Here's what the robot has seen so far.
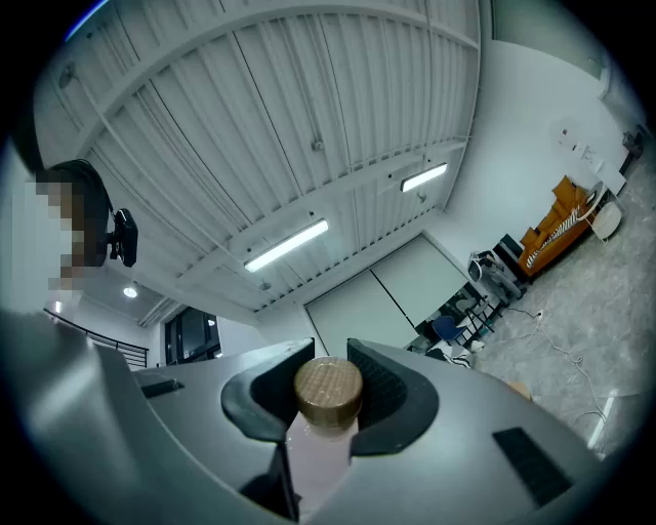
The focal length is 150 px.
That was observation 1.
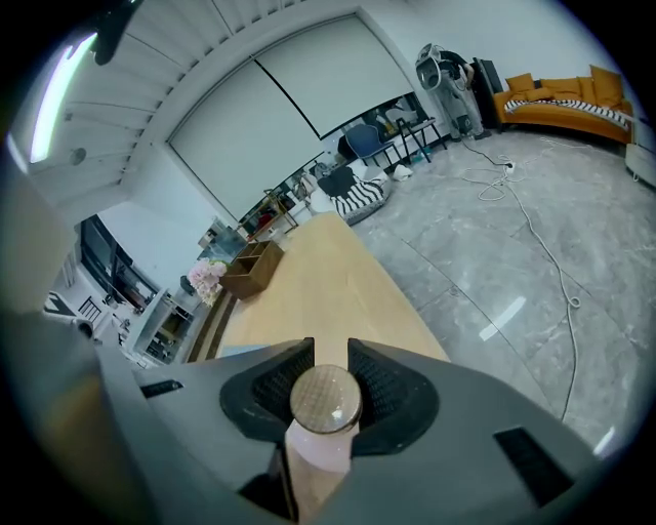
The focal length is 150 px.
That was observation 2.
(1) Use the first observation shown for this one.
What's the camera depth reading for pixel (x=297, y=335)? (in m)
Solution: 3.02
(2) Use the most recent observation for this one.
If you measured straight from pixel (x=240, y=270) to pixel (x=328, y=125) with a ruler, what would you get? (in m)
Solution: 2.29
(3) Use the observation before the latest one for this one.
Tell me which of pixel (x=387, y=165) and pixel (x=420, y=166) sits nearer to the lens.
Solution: pixel (x=387, y=165)
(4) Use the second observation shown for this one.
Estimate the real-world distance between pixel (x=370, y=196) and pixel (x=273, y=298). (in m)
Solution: 1.31
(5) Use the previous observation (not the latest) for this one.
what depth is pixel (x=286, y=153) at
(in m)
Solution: 1.37
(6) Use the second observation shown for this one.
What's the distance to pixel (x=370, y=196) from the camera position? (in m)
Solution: 1.36
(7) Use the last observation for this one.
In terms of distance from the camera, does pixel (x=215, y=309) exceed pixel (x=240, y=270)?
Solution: yes
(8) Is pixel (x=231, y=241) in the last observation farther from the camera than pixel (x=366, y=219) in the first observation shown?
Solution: no
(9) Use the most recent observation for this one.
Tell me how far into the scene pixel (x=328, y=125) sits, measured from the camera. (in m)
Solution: 1.72
